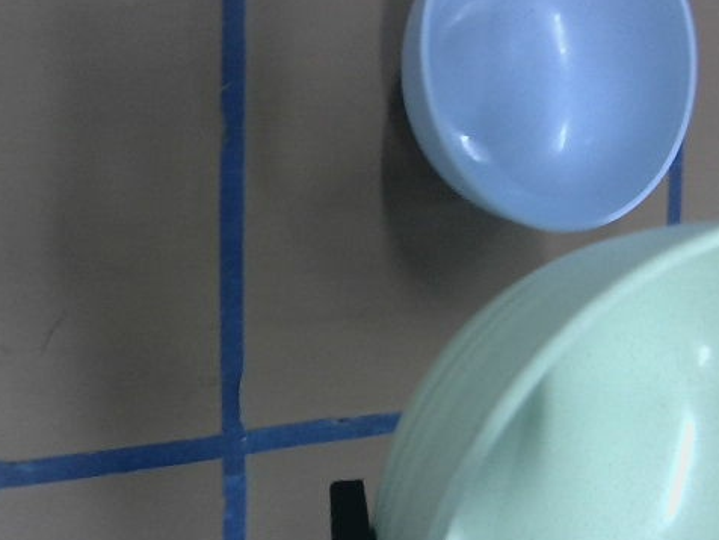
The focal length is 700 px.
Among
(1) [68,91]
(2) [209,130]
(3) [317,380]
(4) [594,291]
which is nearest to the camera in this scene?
(4) [594,291]

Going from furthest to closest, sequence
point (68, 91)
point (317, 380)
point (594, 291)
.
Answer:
point (317, 380) → point (68, 91) → point (594, 291)

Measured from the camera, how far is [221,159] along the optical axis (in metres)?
0.284

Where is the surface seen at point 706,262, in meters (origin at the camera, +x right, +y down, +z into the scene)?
(0.074, -0.002, 0.154)

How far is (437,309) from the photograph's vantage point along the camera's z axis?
329 mm

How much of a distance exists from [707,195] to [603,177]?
0.376 feet

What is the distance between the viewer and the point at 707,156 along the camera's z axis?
0.393 metres

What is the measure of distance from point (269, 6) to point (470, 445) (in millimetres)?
230

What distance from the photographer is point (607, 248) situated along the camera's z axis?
142 mm

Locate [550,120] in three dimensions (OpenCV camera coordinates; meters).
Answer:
(0.089, -0.070, 0.334)

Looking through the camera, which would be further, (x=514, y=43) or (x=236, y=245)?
(x=514, y=43)

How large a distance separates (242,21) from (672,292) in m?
0.201

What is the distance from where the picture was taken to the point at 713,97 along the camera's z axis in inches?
15.45

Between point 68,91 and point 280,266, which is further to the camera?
point 280,266

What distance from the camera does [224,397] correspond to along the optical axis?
28.9 centimetres

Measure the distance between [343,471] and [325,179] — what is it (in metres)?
0.130

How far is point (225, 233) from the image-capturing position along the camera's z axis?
11.27 inches

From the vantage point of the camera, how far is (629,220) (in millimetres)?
370

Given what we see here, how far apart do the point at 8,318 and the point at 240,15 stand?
0.491ft

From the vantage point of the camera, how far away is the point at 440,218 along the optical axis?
1.072 ft

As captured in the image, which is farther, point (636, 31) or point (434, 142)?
point (636, 31)

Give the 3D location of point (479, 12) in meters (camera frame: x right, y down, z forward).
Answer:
(0.053, -0.113, 0.312)

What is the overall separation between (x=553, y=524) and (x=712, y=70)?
31.2 centimetres
